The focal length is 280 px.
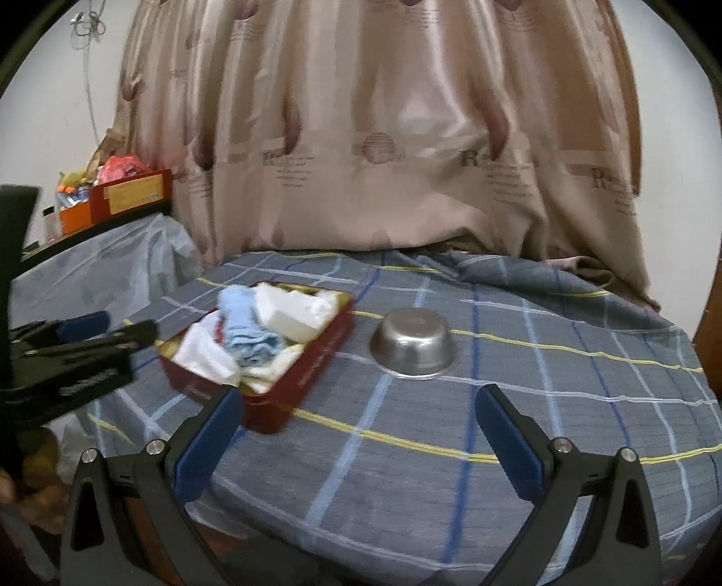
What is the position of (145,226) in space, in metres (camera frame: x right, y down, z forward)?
(-0.771, -0.287, 0.750)

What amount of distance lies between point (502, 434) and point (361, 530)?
14.9 centimetres

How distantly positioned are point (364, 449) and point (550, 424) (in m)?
0.20

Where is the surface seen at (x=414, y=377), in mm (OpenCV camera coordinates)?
(65, 84, 319)

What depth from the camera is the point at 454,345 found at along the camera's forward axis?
352 millimetres

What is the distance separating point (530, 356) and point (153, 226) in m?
1.15

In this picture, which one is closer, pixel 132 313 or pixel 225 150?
pixel 225 150

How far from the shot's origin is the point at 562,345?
35.8 centimetres

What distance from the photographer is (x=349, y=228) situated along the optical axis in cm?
61.5

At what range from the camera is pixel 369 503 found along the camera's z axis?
0.18 m

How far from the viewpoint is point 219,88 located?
0.55 metres

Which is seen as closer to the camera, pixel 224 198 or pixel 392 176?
pixel 392 176

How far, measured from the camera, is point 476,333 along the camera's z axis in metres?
0.40

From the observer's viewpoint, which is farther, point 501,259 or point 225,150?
point 225,150

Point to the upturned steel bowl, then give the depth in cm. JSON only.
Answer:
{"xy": [413, 345], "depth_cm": 32.2}

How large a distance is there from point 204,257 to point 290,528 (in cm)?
82.2

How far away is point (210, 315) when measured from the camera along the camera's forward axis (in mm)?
338

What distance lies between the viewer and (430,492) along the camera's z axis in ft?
0.60
